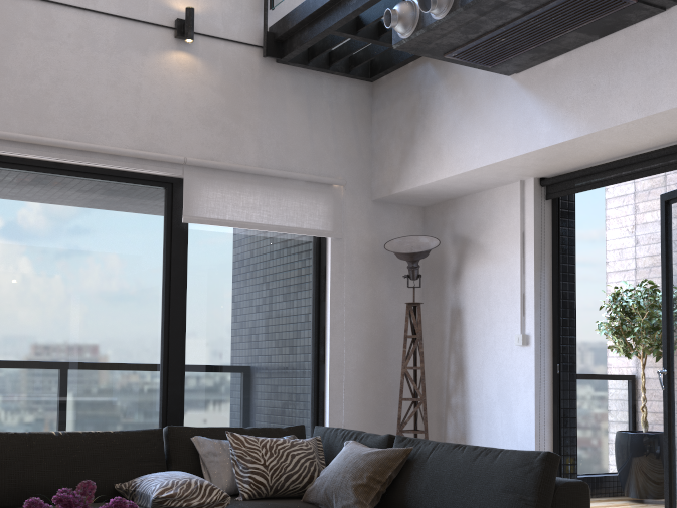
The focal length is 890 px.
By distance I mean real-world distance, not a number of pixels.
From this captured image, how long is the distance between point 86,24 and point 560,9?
245 centimetres

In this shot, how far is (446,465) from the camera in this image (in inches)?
140

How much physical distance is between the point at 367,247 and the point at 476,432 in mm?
1289

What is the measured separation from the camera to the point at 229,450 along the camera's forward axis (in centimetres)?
418

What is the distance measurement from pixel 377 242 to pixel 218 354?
125 cm

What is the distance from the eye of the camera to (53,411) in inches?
177

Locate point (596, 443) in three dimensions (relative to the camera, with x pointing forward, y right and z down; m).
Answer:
(7.90, 2.27, 1.67)

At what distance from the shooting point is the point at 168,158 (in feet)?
15.9

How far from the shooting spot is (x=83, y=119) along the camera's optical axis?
468cm

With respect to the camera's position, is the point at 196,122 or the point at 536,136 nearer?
the point at 536,136

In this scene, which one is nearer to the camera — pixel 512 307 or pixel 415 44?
pixel 415 44

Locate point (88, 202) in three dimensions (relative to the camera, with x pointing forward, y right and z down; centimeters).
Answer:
(473, -134, -27)

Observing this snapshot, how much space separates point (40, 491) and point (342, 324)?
2.15 m

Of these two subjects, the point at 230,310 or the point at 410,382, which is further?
the point at 410,382

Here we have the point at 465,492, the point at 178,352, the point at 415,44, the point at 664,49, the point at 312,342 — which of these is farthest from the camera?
the point at 312,342

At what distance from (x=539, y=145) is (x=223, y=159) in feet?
5.78

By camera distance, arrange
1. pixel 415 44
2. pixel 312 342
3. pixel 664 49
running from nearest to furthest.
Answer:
pixel 664 49
pixel 415 44
pixel 312 342

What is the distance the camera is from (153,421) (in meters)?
4.76

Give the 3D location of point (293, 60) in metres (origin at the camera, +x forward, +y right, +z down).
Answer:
(5.35, -0.27, -1.13)

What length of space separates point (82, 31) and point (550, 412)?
322 cm

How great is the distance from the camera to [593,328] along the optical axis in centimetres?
4223

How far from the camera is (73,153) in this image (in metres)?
4.62

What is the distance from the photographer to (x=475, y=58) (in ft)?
14.2
